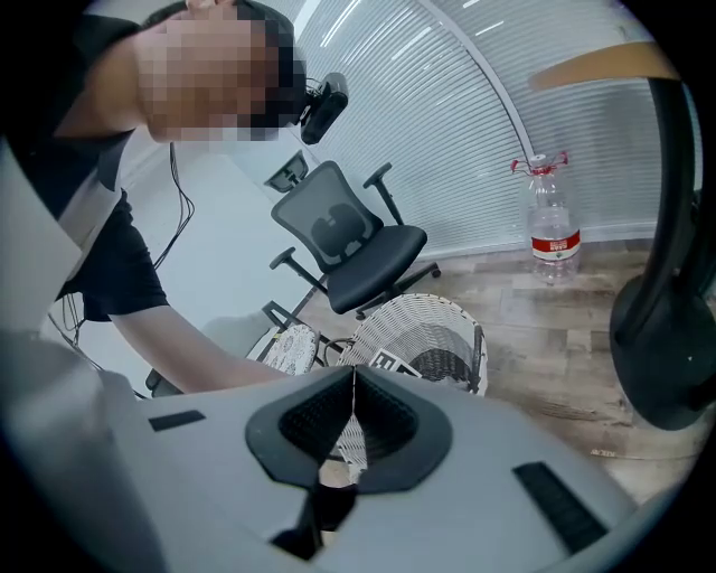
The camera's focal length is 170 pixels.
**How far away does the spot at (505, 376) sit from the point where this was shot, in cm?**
46.3 centimetres

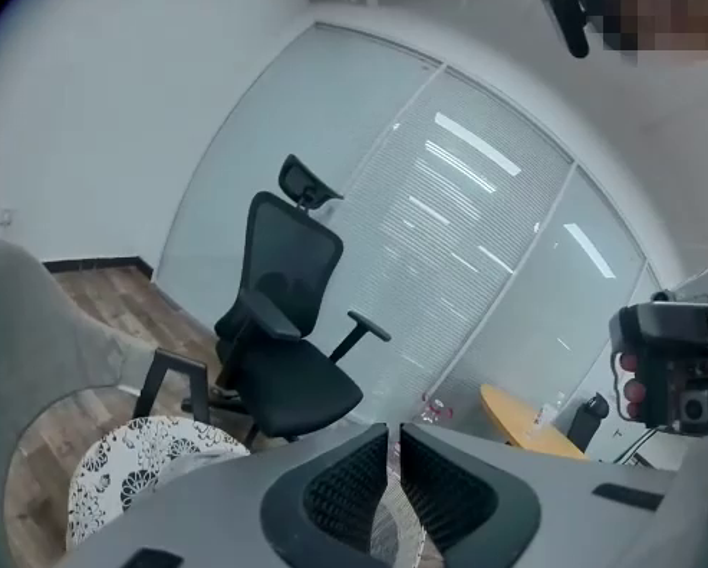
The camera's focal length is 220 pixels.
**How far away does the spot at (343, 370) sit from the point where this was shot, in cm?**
133.5 centimetres

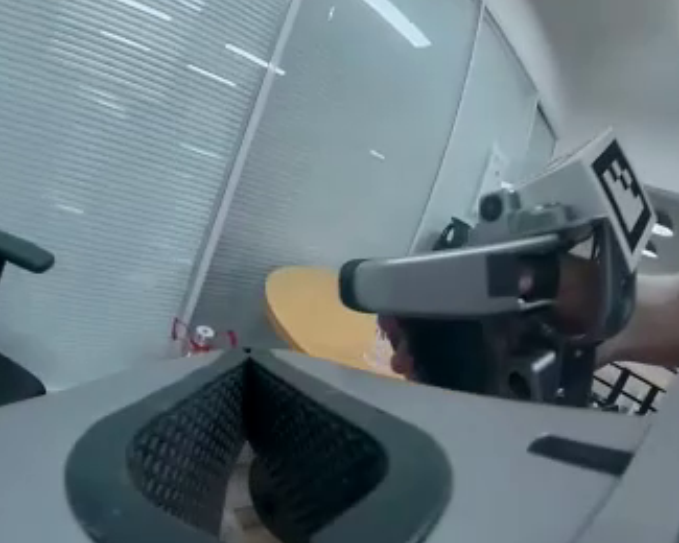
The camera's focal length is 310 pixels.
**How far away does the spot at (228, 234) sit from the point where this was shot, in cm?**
104.9 centimetres

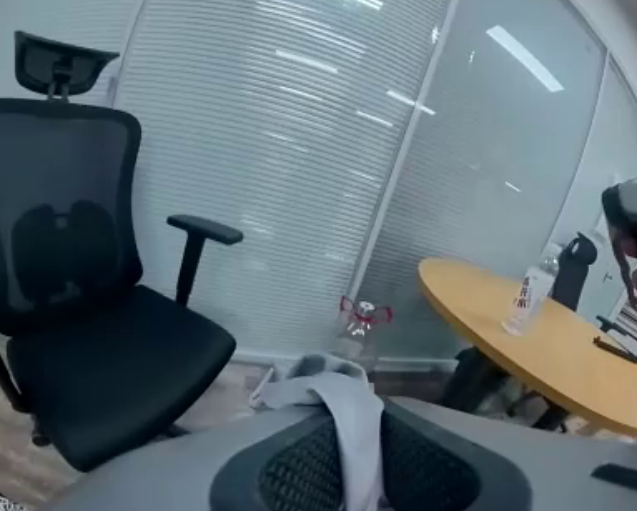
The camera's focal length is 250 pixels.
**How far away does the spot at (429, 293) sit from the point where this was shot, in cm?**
60.8 centimetres

